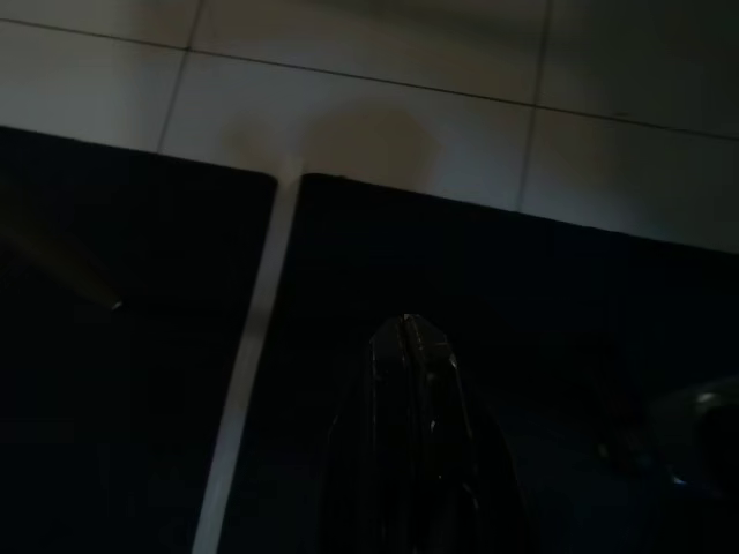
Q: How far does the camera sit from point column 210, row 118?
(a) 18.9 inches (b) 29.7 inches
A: (b) 29.7 inches
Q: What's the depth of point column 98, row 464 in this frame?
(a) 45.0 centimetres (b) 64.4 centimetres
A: (b) 64.4 centimetres
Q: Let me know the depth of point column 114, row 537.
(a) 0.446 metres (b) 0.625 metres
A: (b) 0.625 metres
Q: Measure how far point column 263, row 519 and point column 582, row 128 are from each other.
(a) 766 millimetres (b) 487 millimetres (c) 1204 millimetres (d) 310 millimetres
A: (a) 766 millimetres
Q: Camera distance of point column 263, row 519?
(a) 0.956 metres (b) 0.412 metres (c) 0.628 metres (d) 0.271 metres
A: (c) 0.628 metres
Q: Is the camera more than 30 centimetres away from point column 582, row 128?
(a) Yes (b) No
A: (a) Yes
